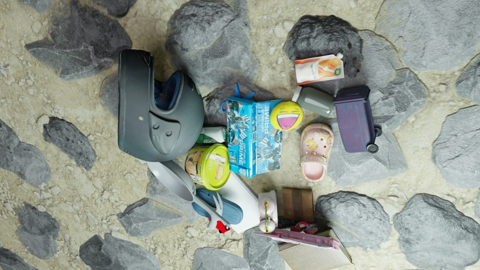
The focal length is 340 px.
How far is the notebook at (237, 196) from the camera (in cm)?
120.1
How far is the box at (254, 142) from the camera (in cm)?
101.6
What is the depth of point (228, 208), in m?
1.159
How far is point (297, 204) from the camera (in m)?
1.107
